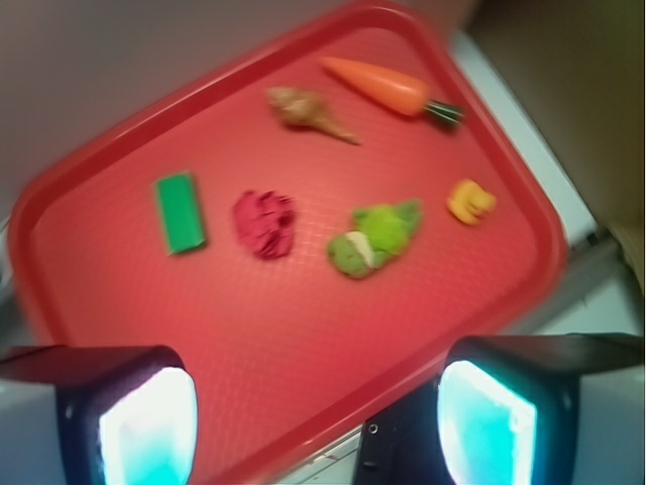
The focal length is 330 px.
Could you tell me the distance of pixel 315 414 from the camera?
25.4cm

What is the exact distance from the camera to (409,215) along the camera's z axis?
0.243 metres

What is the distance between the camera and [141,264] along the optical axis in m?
0.267

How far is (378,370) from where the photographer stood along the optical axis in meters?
0.257

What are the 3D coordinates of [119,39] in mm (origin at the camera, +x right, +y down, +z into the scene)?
(-129, -143, 215)

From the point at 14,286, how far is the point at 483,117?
0.410 meters

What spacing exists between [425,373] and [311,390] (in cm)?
8.8

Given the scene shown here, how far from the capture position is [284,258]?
0.873ft

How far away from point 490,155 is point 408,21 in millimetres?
135

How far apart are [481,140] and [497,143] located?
13 mm

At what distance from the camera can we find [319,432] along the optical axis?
0.243 metres

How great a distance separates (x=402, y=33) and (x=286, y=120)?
0.451 ft

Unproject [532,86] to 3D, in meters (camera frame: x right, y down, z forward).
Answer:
(0.189, -0.135, 0.263)

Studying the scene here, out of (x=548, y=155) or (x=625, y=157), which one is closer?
(x=625, y=157)

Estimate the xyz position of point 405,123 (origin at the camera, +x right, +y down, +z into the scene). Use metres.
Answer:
(0.083, -0.104, 0.278)

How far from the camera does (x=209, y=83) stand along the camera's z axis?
27.0 centimetres

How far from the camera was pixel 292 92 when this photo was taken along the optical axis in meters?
0.257

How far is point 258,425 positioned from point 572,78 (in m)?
0.354

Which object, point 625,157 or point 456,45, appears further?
point 456,45

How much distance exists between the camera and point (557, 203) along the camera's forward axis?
0.275 m
